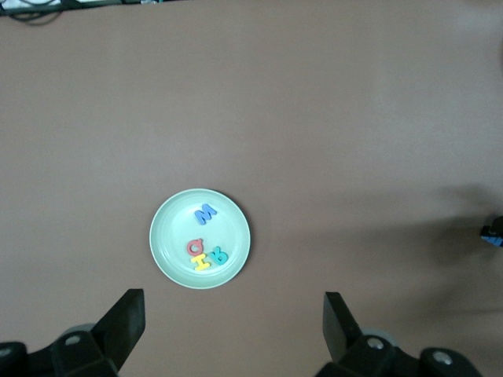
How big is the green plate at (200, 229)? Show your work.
True size ≈ 19.9 cm
Edges: (200, 188), (200, 288)
Size in pixels = 288 − 188 = 100 px
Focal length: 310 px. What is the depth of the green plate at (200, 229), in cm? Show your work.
Depth = focal length × true size ÷ size in pixels = 310 × 19.9 ÷ 100 = 61.7 cm
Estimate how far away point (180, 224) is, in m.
0.618
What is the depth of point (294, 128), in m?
0.606
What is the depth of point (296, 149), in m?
0.609
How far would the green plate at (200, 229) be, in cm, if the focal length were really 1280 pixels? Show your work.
Depth = focal length × true size ÷ size in pixels = 1280 × 19.9 ÷ 100 = 254.7 cm
